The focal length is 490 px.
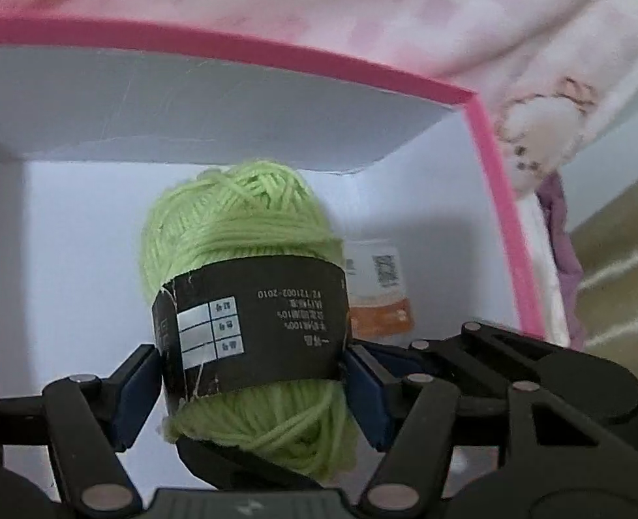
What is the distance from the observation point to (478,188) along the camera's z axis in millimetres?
230

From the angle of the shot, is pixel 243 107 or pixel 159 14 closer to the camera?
pixel 159 14

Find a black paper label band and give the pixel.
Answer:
[262, 324]

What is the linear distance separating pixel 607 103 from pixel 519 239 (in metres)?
0.163

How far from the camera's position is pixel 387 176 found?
0.922 feet

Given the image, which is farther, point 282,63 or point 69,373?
point 69,373

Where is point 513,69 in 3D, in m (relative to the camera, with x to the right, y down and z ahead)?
(0.112, -0.103, 0.243)

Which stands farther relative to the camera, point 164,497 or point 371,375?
point 371,375

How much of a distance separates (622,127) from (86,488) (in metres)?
0.917

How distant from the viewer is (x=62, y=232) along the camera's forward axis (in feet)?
0.661

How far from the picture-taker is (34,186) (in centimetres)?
19.7

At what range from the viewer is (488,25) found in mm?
210

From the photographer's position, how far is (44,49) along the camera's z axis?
4.92 inches

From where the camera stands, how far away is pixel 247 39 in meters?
0.152

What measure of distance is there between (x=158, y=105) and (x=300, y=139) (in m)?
0.080

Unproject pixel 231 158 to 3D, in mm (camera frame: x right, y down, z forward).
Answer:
(-45, -52, 246)

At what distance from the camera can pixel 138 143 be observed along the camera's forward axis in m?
0.205

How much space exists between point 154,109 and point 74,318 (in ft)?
0.323
